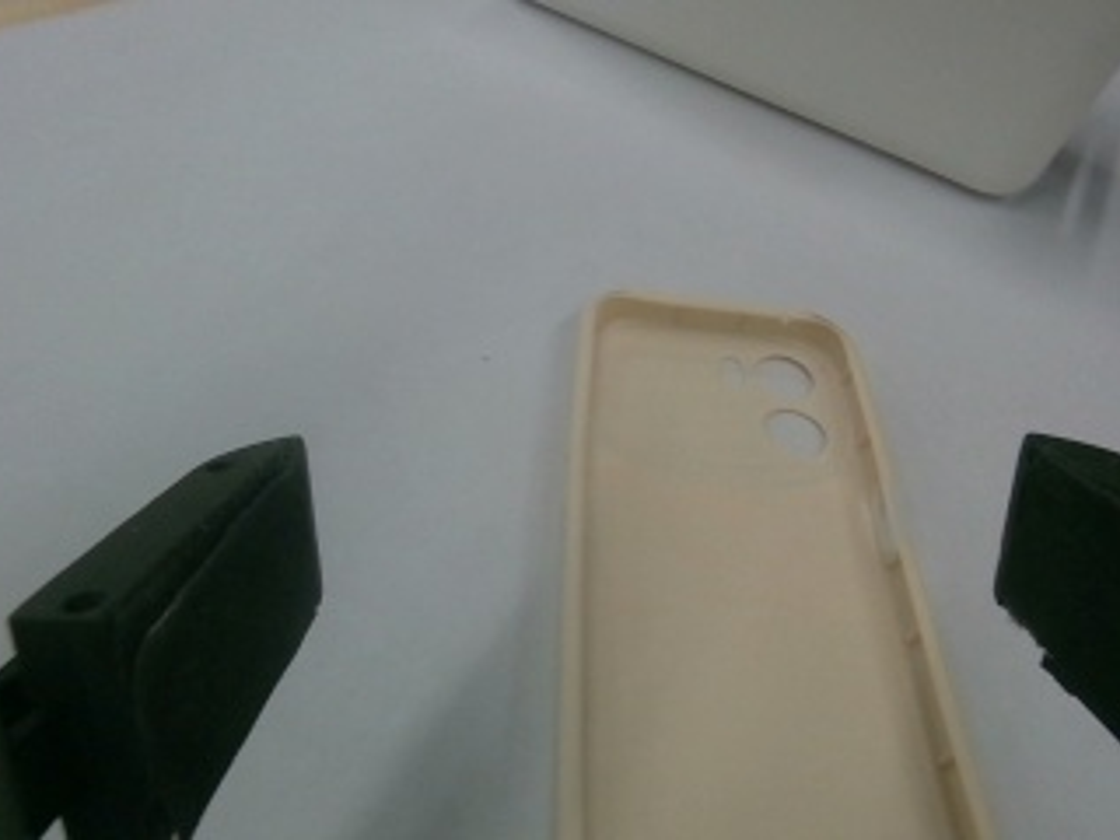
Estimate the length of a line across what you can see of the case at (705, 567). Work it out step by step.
Actual size ≈ 8.4 cm
Opposite edges: (568, 567), (911, 567)
Size in pixels = 911 - 568 = 343 px
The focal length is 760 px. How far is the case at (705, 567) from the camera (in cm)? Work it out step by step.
Depth = focal length · actual size / size in pixels = 760 · 8.4 / 343 = 18.6 cm
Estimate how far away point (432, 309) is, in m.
0.23
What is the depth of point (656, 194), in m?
0.28
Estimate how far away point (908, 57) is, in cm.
28.7
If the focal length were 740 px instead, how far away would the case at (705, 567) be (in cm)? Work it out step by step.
Depth = focal length · actual size / size in pixels = 740 · 8.4 / 343 = 18.1 cm
